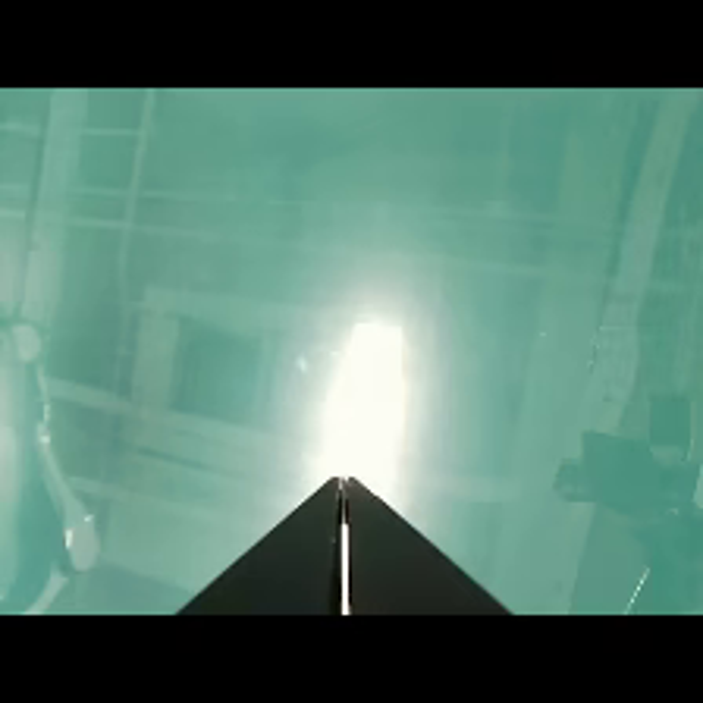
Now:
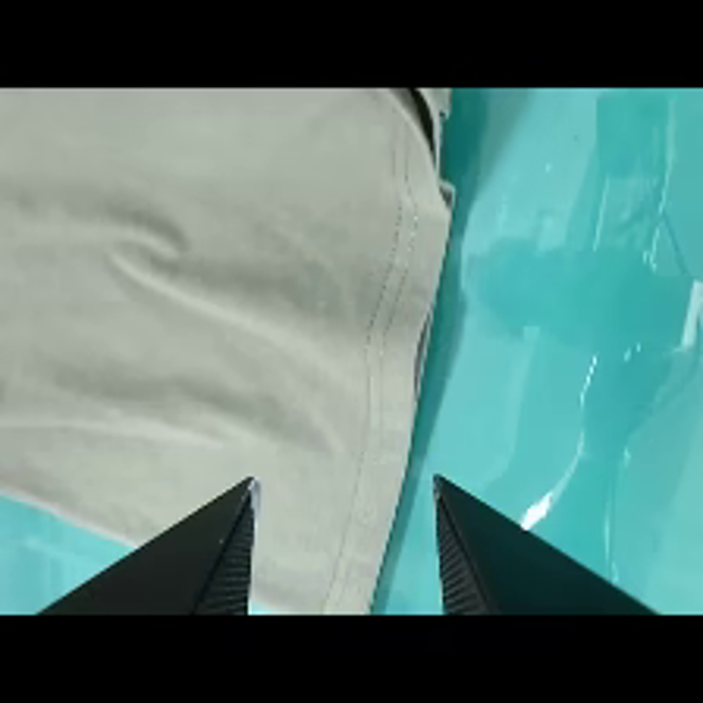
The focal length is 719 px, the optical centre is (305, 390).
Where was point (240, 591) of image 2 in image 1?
on the gripper
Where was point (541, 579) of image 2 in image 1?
on the gripper
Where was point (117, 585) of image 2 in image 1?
on the gripper
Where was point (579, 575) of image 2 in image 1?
on the gripper
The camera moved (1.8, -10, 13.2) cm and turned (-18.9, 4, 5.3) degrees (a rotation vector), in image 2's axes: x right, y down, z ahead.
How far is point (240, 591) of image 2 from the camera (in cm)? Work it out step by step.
In image 1: it moves with the camera, so can't triangulate
Depth ≈ 15.2 cm
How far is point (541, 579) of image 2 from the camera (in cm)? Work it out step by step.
In image 1: it moves with the camera, so can't triangulate
Depth ≈ 11.2 cm
